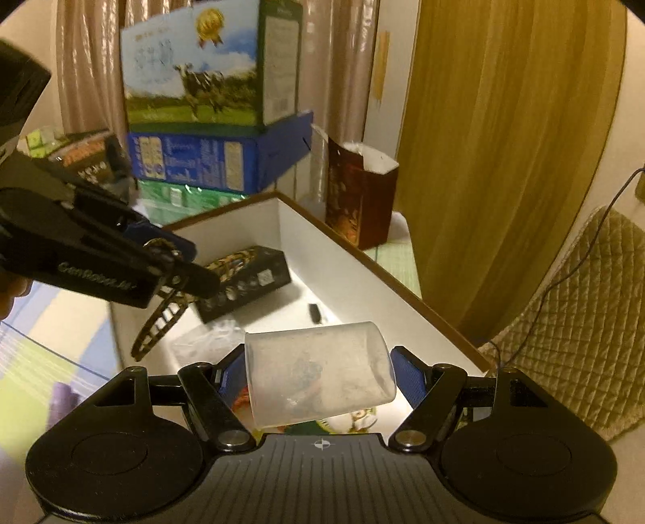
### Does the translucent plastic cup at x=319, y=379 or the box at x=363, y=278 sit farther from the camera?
the box

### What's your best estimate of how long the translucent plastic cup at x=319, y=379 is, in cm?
6.6 cm

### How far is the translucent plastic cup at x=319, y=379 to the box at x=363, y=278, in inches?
7.7 in

